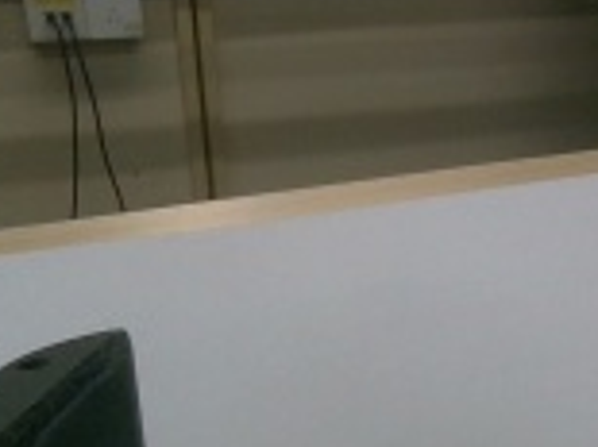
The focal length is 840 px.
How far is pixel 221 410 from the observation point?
0.970 ft

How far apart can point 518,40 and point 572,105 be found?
228 mm

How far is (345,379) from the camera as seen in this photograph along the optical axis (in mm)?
310

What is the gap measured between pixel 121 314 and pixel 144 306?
0.010m

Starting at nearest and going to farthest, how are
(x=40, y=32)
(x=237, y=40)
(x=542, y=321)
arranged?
(x=542, y=321)
(x=40, y=32)
(x=237, y=40)

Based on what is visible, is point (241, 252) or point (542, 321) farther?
point (241, 252)

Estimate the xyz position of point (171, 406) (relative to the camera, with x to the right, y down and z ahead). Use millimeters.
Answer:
(-43, 64, 300)

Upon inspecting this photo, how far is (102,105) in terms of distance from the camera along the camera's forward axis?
1.511 metres

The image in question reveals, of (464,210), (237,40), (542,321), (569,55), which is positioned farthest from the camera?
(569,55)

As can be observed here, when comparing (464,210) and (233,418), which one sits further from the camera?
(464,210)

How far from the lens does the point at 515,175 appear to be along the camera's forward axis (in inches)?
23.00

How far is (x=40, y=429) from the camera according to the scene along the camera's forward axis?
0.079 metres

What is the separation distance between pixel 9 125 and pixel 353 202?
1.050 meters

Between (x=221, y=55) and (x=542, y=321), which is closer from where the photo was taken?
(x=542, y=321)

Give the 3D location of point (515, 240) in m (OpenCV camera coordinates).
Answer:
(0.112, 0.009, 0.424)

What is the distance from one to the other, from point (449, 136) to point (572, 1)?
0.397 metres

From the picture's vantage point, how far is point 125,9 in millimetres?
1450

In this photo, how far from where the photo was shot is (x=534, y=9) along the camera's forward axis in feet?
5.745

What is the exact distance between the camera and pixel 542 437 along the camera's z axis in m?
0.267

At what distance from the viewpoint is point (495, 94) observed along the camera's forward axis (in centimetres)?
179.1

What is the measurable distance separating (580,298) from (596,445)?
0.111m

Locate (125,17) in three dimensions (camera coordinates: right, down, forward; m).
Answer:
(-0.267, -0.326, 1.453)

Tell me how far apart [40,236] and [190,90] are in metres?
1.075
